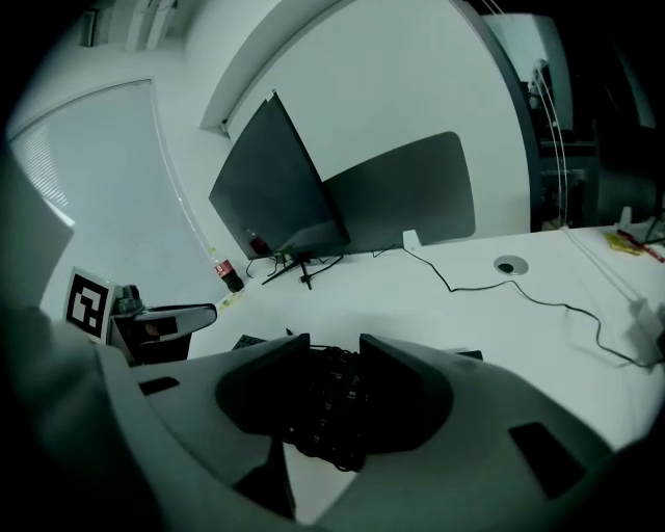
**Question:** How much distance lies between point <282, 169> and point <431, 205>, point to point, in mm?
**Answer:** 348 mm.

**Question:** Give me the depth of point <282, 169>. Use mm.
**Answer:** 317 mm.

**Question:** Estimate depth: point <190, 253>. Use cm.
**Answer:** 68.9 cm.

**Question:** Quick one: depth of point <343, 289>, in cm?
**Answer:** 38.1 cm.

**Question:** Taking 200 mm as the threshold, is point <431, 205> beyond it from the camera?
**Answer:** Yes.

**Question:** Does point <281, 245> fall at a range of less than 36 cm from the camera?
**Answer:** No.

